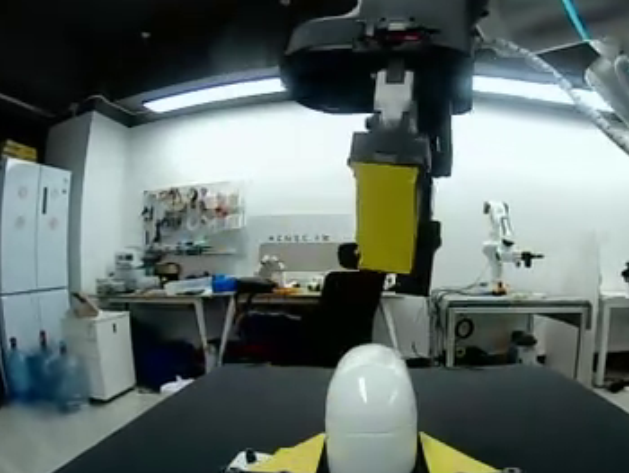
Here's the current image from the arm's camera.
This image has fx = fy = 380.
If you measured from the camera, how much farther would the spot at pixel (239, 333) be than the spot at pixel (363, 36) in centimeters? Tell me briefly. About 270 centimetres further away.
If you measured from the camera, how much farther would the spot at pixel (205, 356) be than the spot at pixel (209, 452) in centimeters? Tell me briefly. About 239 centimetres further away.
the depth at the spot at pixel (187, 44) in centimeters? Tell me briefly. 317 centimetres.
